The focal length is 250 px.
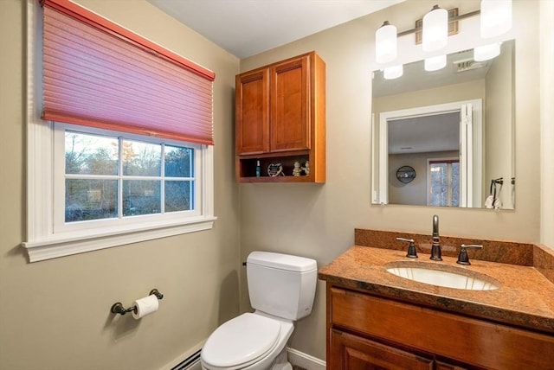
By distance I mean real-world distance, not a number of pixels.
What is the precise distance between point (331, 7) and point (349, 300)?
163 cm

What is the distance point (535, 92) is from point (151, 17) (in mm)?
2069

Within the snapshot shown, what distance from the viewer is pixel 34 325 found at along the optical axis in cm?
106

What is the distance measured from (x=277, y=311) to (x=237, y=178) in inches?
38.2

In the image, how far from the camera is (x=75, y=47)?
114cm

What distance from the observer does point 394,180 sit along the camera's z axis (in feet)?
4.89

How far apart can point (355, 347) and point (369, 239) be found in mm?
650

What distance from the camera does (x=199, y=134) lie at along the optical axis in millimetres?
1733

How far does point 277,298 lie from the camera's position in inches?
64.9

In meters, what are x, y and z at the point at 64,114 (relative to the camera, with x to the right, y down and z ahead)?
(-0.93, -0.31, 1.10)

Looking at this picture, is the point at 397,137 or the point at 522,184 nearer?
the point at 522,184

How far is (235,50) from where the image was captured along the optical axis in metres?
2.00

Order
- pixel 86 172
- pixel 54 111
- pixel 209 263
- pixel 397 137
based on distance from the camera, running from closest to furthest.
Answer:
pixel 54 111, pixel 86 172, pixel 397 137, pixel 209 263

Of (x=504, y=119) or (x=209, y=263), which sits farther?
(x=209, y=263)

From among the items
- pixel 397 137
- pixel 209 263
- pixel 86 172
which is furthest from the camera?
pixel 209 263

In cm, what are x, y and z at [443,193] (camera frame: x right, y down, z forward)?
(91, 4, 136)

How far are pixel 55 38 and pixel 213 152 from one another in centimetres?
102

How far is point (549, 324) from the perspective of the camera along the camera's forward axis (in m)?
0.71

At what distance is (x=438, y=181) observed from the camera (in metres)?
1.37

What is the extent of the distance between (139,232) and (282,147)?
100cm

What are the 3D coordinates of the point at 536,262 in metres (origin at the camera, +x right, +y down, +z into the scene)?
(1.16, 0.35, 1.12)

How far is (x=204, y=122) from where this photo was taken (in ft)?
5.82

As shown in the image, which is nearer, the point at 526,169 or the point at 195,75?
the point at 526,169
